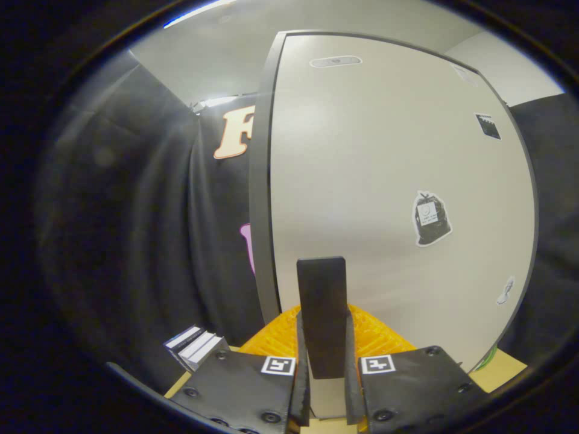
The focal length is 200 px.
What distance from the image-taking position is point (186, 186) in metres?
0.84

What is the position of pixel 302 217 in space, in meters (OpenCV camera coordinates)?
(0.010, 0.001, 0.156)

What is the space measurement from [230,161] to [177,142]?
0.34 m

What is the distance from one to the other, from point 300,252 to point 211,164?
82.6cm

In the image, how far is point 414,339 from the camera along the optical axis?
0.13 meters

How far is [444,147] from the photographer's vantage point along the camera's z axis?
13.4cm

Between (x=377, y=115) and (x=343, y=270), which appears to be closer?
(x=343, y=270)

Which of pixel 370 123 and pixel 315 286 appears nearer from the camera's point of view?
pixel 315 286

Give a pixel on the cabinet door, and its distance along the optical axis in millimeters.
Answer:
[389,181], 144 millimeters

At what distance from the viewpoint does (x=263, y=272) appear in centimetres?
15.8

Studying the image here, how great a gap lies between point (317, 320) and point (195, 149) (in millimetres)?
1013

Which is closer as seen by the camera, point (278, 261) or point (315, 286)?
point (315, 286)

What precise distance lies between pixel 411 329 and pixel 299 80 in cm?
31.7

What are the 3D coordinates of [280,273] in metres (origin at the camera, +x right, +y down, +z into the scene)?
(-0.009, 0.053, 0.156)

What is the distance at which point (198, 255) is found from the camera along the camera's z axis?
2.533 feet

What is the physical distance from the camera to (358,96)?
0.15 meters

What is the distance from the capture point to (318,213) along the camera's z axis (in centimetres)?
15.4

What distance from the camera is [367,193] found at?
0.483 feet
